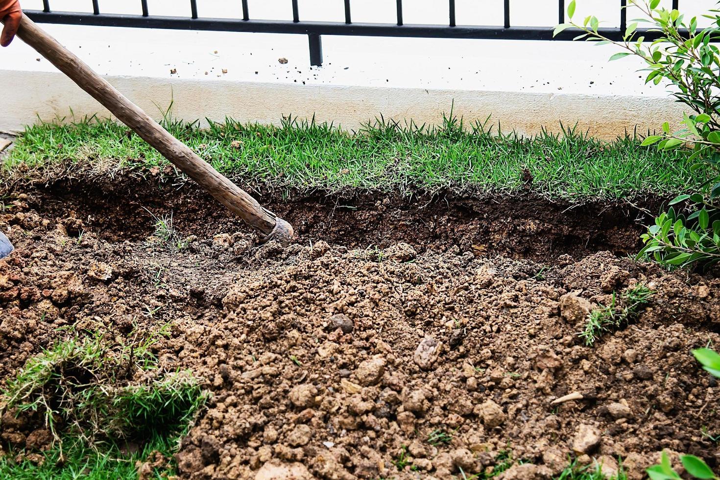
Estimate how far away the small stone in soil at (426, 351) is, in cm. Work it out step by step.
Opposite edges: (436, 339), (420, 368)
Physical size: about 12.5 cm
Apparent size = sqrt((436 - 420)^2 + (368 - 339)^2) = 33 px
Focal length: about 650 px
Distance from the camera = focal length * physical size / apparent size = 650 * 12.5 / 33 = 246.2 cm
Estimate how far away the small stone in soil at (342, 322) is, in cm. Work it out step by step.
Opposite edges: (327, 324), (353, 324)
Physical size: about 10.2 cm
Apparent size = 353 - 327 = 26 px
Distance from the camera = focal length * physical size / apparent size = 650 * 10.2 / 26 = 255.0 cm
